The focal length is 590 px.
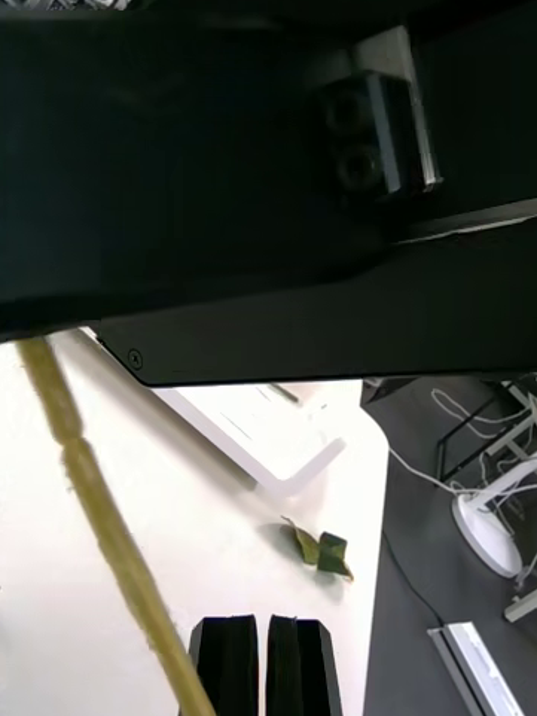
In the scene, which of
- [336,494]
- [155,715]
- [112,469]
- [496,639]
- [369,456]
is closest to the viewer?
[155,715]

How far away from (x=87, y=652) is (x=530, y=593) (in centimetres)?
260.2

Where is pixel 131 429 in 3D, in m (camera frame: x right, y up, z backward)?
(-0.132, -0.069, -0.567)

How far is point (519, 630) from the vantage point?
96.70 inches

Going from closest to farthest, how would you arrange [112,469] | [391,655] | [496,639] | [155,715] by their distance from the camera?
[155,715] < [112,469] < [391,655] < [496,639]

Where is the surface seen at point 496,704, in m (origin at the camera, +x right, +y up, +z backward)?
(0.695, -1.060, -1.794)

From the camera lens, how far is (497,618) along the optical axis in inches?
94.52

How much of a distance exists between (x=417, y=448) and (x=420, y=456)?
59 millimetres

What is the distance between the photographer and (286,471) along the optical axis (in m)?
0.631

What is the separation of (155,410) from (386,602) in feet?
5.368

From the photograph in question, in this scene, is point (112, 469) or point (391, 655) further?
point (391, 655)

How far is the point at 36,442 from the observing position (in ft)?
1.565

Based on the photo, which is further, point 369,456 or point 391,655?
point 391,655

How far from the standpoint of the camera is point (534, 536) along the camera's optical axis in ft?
10.294

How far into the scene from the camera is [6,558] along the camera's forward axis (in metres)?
0.392

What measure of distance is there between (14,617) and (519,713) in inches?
78.37

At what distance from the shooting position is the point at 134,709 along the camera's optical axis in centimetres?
38.0

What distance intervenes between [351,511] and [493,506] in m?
2.584

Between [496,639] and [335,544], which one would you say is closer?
[335,544]

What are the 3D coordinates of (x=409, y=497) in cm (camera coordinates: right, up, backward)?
(63.5, -62.8, -263.8)

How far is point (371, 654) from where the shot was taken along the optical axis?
1.735m

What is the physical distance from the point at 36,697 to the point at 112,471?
0.642 feet

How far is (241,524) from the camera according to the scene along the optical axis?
580mm
